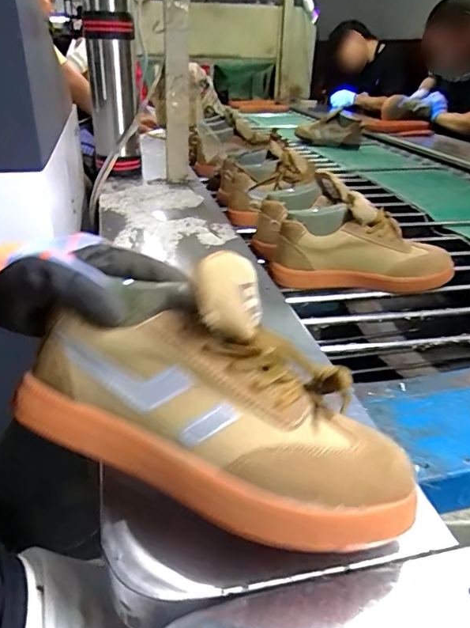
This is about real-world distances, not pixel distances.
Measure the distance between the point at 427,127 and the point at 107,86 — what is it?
1373 mm

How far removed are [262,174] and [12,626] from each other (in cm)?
87.4

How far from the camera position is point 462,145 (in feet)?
5.86

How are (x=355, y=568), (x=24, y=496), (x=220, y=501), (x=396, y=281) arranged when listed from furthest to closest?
(x=24, y=496) > (x=396, y=281) > (x=355, y=568) > (x=220, y=501)

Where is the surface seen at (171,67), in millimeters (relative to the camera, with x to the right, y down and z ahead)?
(-147, -569, 1094)

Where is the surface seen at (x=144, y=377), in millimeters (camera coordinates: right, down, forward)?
(-59, 41, 306)

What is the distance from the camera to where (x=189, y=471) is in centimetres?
29.2

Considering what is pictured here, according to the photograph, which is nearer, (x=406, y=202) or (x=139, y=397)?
(x=139, y=397)

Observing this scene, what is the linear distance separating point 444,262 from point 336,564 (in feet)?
1.81

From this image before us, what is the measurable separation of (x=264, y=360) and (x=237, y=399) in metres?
0.03

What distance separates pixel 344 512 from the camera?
27.5 centimetres

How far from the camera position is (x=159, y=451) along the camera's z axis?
0.30 m

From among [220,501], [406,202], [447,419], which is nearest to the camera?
[220,501]

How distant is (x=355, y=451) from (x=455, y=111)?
82.06 inches

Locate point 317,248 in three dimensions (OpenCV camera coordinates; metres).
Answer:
(0.124, -0.098, 0.722)

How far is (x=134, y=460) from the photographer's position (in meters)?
0.30

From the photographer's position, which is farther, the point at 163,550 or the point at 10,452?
the point at 10,452

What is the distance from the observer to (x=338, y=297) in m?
0.75

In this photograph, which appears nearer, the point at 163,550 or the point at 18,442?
the point at 163,550

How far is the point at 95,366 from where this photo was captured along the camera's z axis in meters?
0.32

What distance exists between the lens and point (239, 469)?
0.28 metres

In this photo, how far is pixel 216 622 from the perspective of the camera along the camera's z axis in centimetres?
27.5

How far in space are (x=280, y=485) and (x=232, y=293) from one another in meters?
0.12
